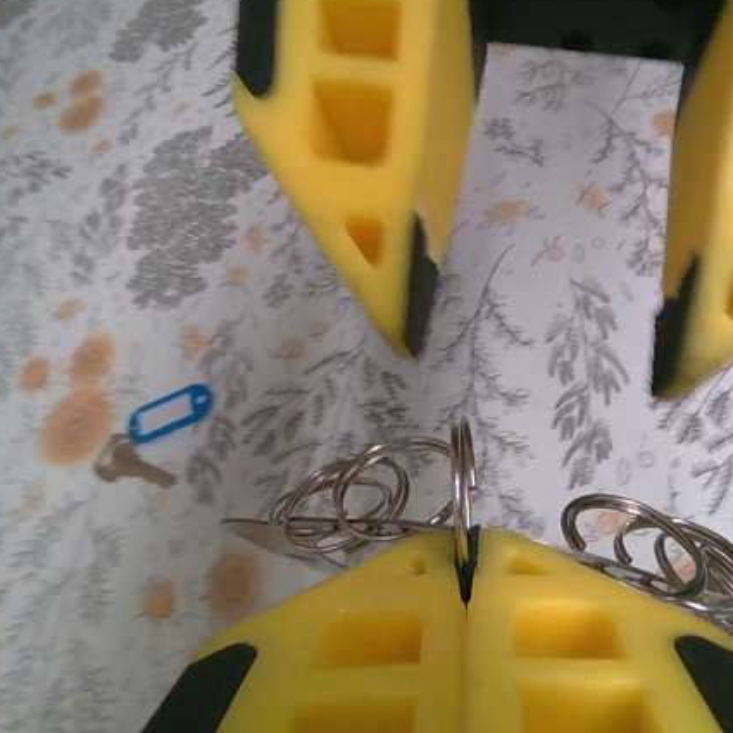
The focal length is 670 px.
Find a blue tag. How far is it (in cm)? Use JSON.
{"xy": [173, 413], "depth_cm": 35.9}
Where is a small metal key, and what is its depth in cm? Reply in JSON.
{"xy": [119, 461], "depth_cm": 35.3}
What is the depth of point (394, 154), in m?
0.082
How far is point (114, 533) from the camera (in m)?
0.331
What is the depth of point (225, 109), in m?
0.485
